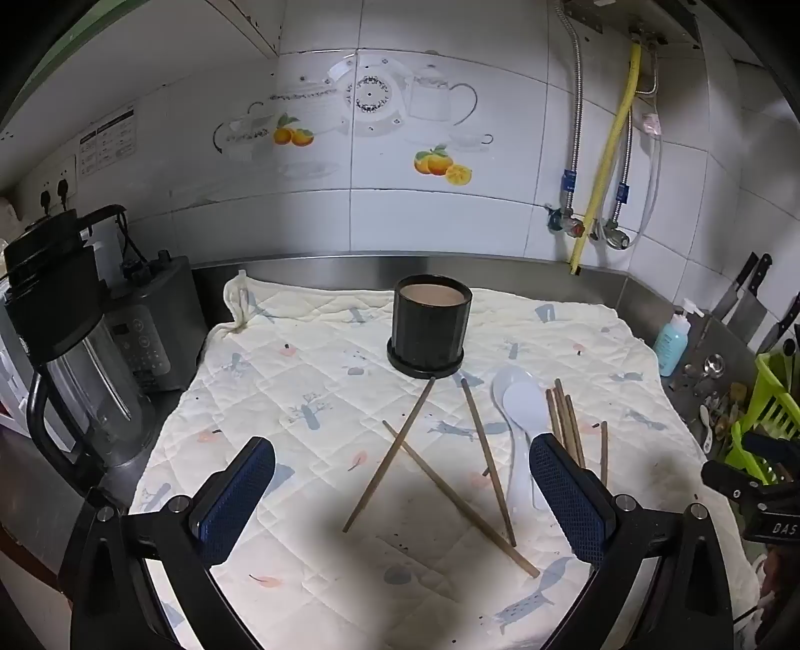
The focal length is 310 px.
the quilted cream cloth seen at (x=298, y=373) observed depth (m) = 0.405
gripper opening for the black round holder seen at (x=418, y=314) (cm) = 9.6
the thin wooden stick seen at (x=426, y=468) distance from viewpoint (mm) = 300
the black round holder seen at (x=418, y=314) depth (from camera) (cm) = 37.0
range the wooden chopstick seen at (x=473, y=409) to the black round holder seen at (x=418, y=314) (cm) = 13.6
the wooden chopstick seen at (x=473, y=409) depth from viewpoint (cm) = 37.1
